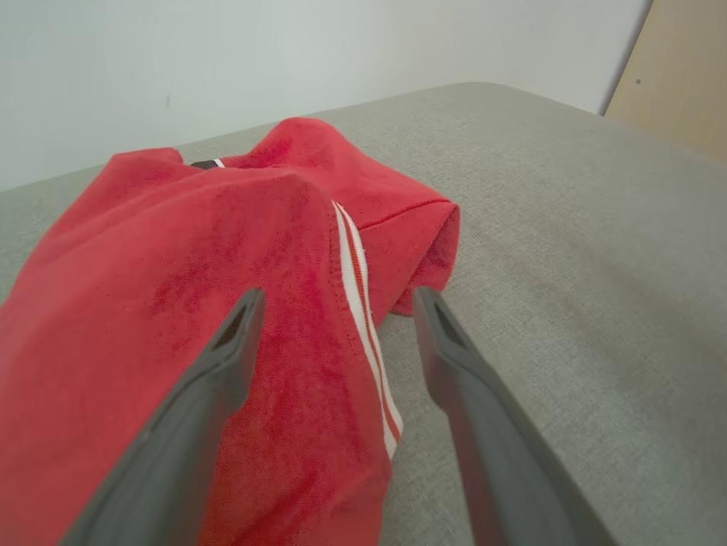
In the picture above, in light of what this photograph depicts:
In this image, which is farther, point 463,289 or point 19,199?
point 19,199

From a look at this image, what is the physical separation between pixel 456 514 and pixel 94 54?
55.3 cm

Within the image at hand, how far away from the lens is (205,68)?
1.562 ft

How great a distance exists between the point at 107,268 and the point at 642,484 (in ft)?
0.74

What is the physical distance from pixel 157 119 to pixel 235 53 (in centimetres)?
14.2

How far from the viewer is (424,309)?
0.335 feet

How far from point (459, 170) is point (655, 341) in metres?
0.19

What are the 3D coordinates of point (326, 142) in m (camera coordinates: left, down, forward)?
(0.020, -0.074, 0.205)

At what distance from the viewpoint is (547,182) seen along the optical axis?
326mm

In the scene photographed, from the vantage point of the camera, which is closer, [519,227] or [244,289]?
[244,289]

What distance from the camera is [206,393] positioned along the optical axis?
73 millimetres

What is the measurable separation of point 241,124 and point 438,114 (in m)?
0.30

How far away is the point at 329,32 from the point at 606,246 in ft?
1.65

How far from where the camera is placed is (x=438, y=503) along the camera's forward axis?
149 millimetres

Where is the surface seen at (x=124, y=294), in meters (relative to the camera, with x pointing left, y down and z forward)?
(0.073, 0.007, 0.108)

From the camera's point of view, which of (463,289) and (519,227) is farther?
(519,227)

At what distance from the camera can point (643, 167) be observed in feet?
1.22

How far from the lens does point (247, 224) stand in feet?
0.42

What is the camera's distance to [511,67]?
86.4 cm

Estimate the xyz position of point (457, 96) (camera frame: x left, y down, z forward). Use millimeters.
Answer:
(-129, -244, 512)

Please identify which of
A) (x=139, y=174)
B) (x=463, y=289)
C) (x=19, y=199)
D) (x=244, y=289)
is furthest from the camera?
(x=19, y=199)

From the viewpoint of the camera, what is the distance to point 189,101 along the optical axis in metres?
0.49

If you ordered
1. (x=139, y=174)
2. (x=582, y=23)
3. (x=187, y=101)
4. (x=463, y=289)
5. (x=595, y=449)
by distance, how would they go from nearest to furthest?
(x=139, y=174) → (x=595, y=449) → (x=463, y=289) → (x=187, y=101) → (x=582, y=23)
